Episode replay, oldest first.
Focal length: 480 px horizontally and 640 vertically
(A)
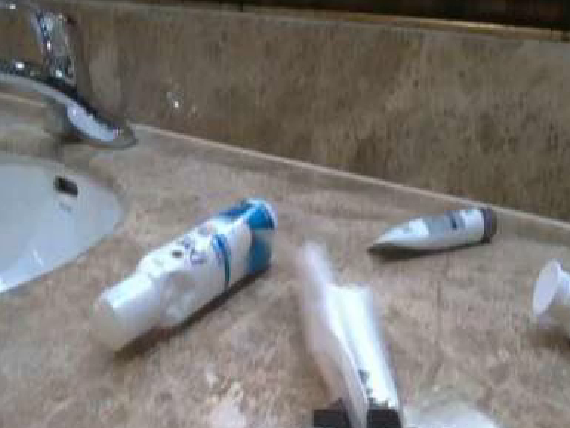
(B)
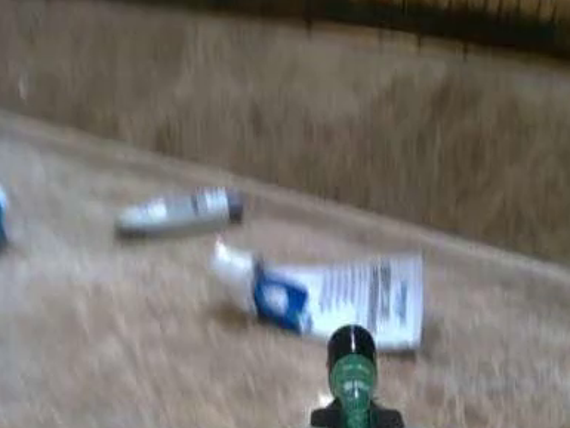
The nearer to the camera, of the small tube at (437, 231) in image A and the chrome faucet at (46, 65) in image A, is the small tube.
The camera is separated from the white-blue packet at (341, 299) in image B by 33.8 centimetres.
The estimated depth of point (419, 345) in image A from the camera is 29.4 centimetres.
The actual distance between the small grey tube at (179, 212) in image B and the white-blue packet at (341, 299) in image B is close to 17.5 centimetres.
